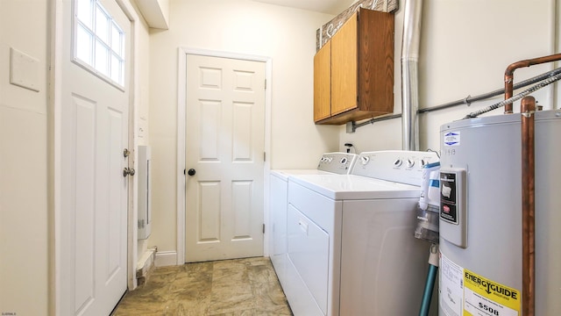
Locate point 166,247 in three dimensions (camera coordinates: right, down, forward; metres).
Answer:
(-1.08, 0.84, 2.08)

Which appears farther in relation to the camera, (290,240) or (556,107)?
(290,240)

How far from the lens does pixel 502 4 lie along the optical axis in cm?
101

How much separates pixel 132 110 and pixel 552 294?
2.23 m

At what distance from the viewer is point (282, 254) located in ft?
5.56

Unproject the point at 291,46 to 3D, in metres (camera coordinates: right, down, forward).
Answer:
(0.12, -1.19, 2.38)

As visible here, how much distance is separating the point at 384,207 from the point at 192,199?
1.79 m

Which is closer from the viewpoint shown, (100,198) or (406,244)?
(406,244)

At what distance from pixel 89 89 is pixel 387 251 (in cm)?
169

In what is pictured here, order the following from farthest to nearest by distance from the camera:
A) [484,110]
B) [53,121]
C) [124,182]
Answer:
[124,182] > [53,121] > [484,110]

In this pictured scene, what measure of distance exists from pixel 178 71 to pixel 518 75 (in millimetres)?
2341

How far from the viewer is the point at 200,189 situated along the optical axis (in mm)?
2172

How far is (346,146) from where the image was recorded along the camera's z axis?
229cm

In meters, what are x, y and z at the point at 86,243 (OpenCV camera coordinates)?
(-1.04, 0.46, 1.18)

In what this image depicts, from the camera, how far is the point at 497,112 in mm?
1024

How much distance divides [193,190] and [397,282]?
1.82m

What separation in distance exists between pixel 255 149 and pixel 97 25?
1.46 meters

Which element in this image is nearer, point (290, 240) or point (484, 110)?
point (484, 110)

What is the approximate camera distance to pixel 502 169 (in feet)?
1.98

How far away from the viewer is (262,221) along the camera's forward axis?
231cm

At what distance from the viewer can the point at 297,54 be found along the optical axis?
239 centimetres

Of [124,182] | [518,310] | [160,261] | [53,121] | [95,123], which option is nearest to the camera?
[518,310]

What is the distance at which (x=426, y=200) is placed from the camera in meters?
0.88
